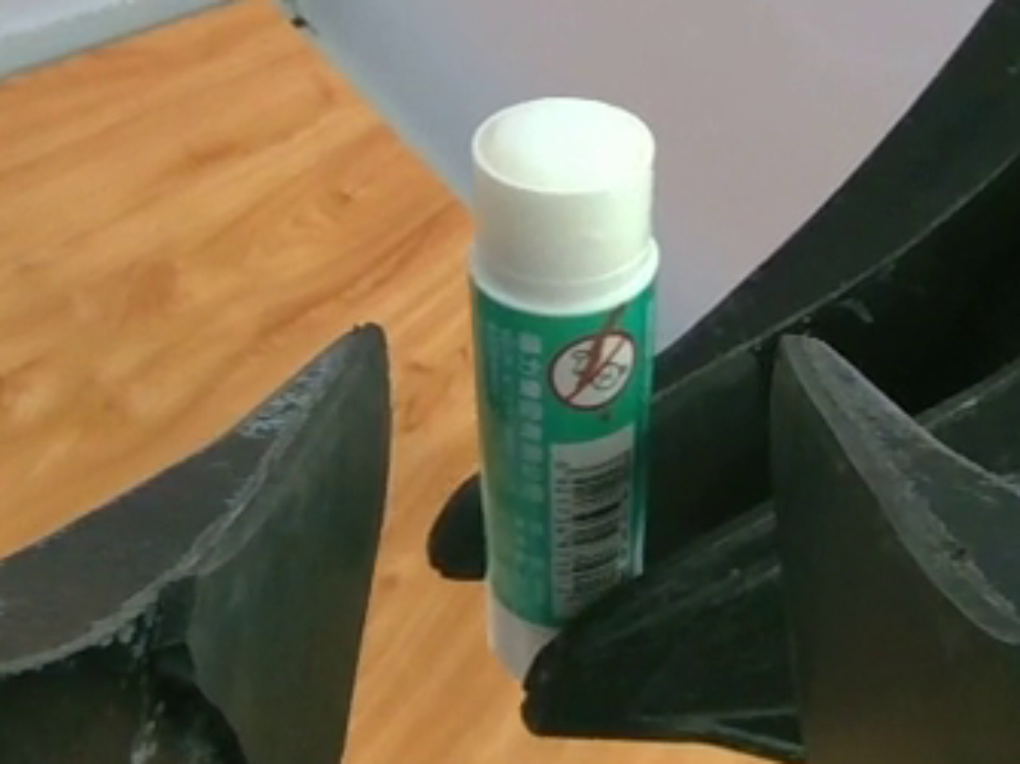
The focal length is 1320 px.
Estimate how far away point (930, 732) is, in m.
0.082
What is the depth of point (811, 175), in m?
0.854
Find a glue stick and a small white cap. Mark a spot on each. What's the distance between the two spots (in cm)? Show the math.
Glue stick: pixel (564, 254), depth: about 12.6 cm
Small white cap: pixel (564, 150), depth: about 12.7 cm
Difference in the image plane: about 1.0 cm
Depth difference = 12.7 - 12.6 = 0.1 cm
Straight-line distance = sqrt(difference in the image plane^2 + depth difference^2) = sqrt(1.0^2 + 0.1^2) = 1.0 cm
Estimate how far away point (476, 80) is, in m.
0.935
